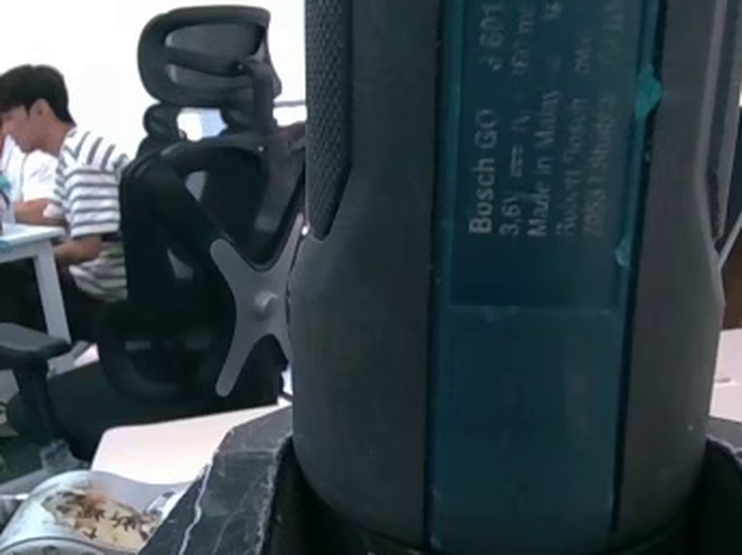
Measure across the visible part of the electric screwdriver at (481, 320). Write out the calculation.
Actual size ≈ 3.5 cm
Edges: (290, 315), (716, 327)
Size in the image = √((716 − 290)² + (327 − 315)²) = 426 px
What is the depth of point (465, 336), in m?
0.063
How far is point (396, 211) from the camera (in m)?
0.062
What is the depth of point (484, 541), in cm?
6.7
